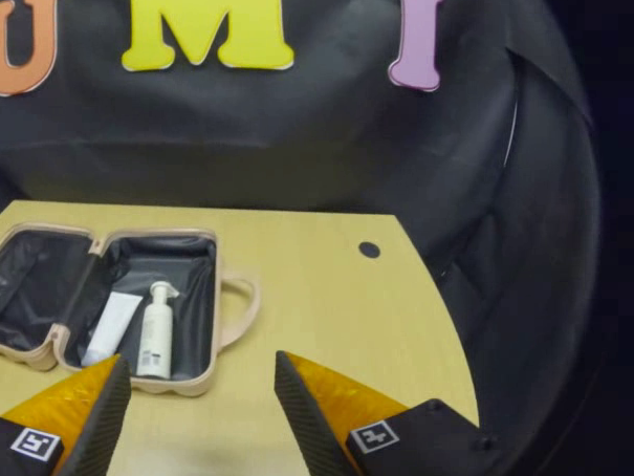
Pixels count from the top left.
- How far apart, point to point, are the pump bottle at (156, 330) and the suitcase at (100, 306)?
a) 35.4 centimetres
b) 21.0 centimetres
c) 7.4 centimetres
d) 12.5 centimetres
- d
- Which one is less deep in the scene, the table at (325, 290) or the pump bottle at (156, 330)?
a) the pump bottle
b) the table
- a
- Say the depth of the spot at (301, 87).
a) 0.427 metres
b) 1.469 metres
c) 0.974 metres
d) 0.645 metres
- d
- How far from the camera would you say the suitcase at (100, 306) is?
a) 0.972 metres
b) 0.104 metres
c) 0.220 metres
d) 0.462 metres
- d
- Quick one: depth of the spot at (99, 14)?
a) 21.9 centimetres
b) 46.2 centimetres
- b
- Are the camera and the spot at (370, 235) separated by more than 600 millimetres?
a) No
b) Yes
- b
